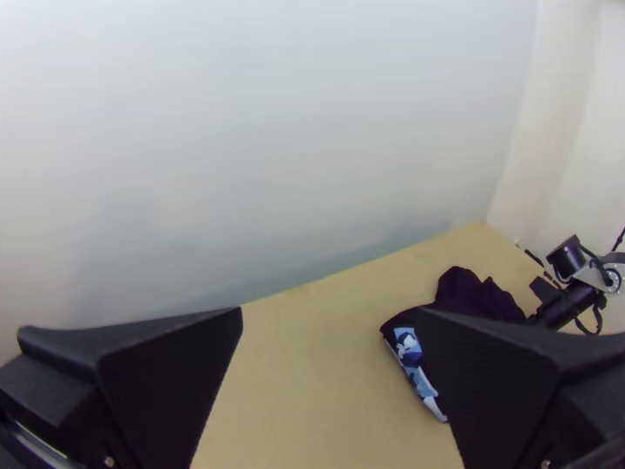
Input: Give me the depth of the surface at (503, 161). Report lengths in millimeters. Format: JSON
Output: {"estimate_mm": 902}
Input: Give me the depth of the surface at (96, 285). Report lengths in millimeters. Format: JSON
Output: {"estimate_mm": 495}
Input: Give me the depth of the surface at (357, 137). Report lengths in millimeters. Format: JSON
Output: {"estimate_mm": 594}
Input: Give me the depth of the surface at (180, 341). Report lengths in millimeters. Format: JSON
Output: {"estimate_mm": 68}
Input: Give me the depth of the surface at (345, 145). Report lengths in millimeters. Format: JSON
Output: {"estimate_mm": 593}
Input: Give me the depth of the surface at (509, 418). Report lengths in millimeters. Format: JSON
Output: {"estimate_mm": 48}
